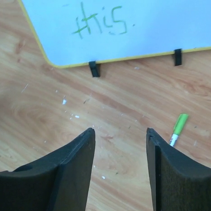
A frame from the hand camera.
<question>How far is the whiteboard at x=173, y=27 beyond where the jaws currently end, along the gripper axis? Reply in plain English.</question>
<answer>About 23.3cm, forward only.</answer>
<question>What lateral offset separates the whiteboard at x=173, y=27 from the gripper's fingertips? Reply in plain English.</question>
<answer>Roughly 8.2cm right.</answer>
